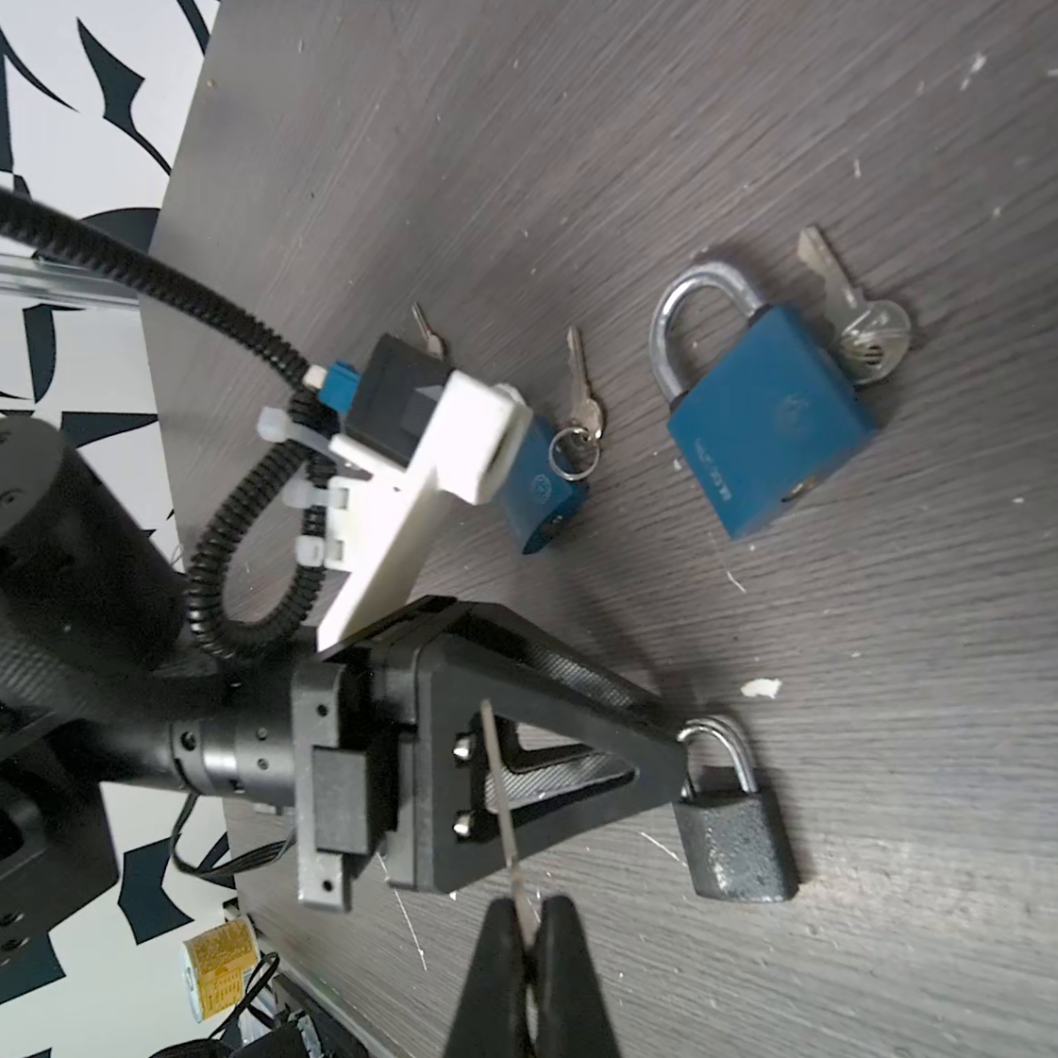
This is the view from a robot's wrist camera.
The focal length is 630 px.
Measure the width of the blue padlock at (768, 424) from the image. The breadth of the blue padlock at (768, 424) is about 4.3 centimeters.
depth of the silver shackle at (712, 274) In camera coordinates, the silver shackle at (712, 274) has a depth of 17.4 centimeters.
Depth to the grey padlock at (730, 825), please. The range from the camera to the grey padlock at (730, 825) is 19.1 centimeters.
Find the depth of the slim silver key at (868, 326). The range from the camera to the slim silver key at (868, 326) is 15.3 centimeters.
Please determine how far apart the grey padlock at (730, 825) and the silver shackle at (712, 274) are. The estimated distance from the silver shackle at (712, 274) to the grey padlock at (730, 825) is 15.0 centimeters.
